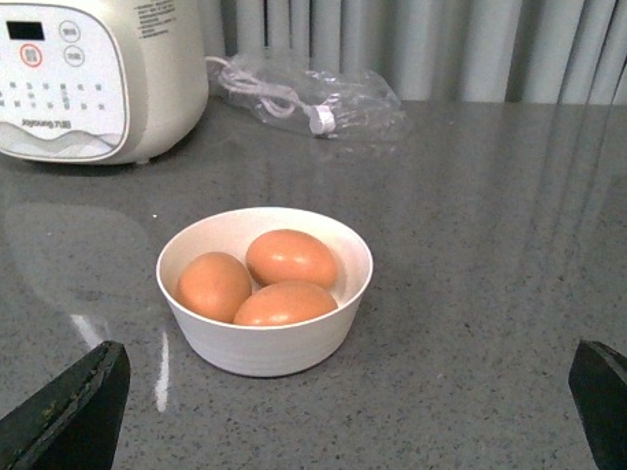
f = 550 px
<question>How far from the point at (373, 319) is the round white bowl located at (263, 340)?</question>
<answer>about 9.3 cm</answer>
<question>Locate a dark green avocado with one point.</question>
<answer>not in this picture</answer>
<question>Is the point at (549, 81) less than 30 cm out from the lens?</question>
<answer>no</answer>
